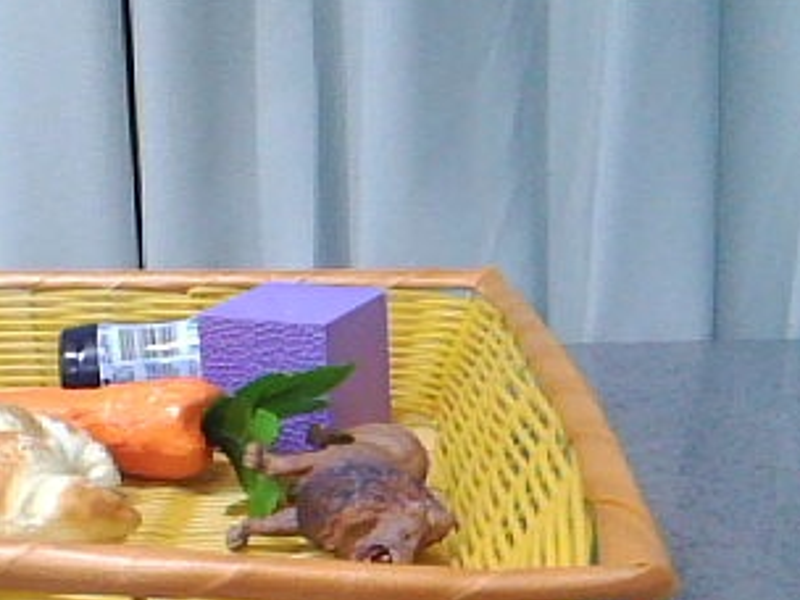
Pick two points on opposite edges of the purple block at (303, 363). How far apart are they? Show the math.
Actual size ≈ 8.1 cm
Edge pixels: (203, 372), (389, 356)
Size in pixels = √((389 - 203)² + (372 - 356)²) = 187 px
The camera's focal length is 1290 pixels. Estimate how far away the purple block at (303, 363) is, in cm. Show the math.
Distance = focal length × actual size / size in pixels = 1290 × 8.1 / 187 = 55.9 cm
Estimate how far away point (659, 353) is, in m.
0.73
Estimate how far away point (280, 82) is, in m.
0.71
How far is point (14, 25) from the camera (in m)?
0.71
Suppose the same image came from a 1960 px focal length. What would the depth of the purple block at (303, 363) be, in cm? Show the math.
Distance = focal length × actual size / size in pixels = 1960 × 8.1 / 187 = 84.9 cm
